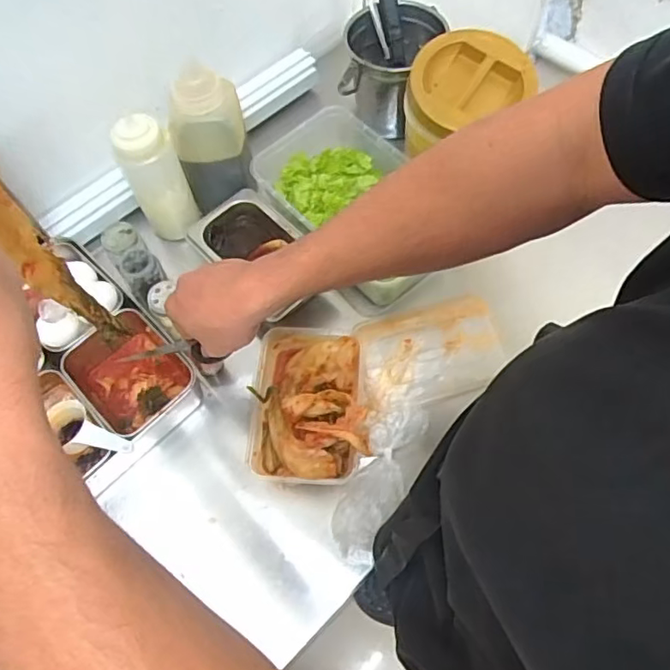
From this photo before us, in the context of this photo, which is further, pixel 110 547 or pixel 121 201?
pixel 121 201

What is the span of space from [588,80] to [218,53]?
1.892 feet

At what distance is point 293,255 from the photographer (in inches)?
16.52

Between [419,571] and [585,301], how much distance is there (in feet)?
1.26

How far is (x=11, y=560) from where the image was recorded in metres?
0.17

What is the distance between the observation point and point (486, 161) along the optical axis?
34.1cm

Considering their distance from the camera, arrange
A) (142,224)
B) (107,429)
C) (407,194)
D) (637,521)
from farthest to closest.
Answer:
(142,224) → (107,429) → (407,194) → (637,521)

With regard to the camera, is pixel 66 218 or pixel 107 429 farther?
pixel 66 218

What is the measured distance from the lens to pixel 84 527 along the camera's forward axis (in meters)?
0.18

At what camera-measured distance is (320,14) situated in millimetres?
844

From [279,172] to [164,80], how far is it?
184 millimetres

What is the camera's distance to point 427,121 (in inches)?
24.47

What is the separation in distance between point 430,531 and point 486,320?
324mm

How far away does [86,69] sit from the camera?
2.132 feet

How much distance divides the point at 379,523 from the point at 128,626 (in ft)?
1.39

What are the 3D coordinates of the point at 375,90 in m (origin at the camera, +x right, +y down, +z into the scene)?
(0.056, -0.337, 0.773)

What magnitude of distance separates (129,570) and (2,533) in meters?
0.04

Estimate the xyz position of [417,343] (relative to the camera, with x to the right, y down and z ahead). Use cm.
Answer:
(9.7, 1.0, 65.8)

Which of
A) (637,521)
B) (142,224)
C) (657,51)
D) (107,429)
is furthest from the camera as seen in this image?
(142,224)

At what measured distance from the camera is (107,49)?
0.65 m

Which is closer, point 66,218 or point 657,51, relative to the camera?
point 657,51

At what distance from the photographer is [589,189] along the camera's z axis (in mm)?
331

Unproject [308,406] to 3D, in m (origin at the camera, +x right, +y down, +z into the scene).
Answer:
(-0.027, 0.074, 0.582)
